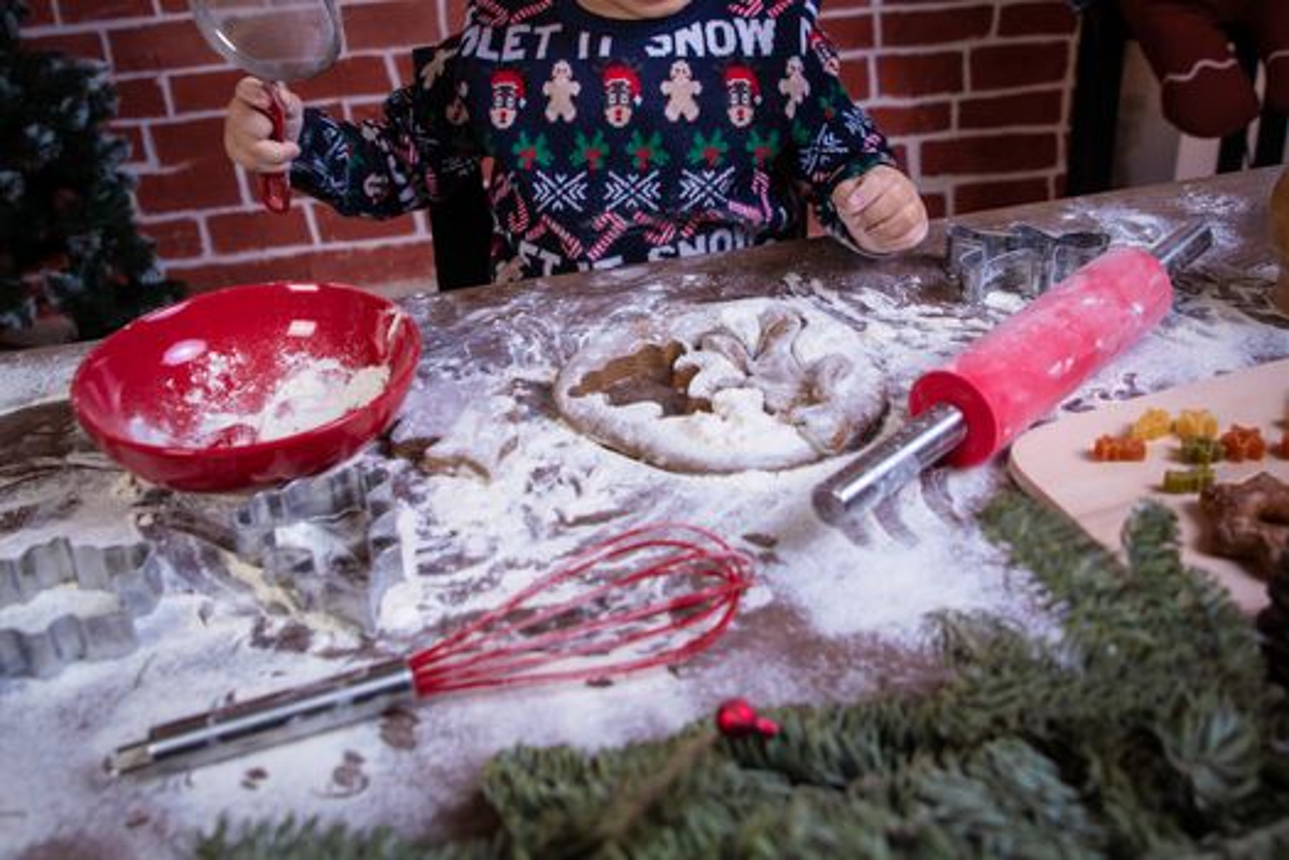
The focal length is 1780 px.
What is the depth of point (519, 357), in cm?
89.7
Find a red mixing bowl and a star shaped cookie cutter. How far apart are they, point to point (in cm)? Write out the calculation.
Red mixing bowl: pixel (246, 384), depth ≈ 86.6 cm
Star shaped cookie cutter: pixel (327, 541), depth ≈ 74.7 cm
Offset in the image plane ≈ 9.2 cm
Depth offset = 86.6 − 74.7 = 11.9 cm
Total distance = √(offset in the image plane² + depth offset²) = √(9.2² + 11.9²) = 15.0 cm
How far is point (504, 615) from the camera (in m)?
0.706
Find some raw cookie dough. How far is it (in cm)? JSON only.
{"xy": [725, 389], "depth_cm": 82.9}
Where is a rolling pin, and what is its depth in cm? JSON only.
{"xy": [1020, 369], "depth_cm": 77.8}
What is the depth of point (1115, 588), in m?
0.605
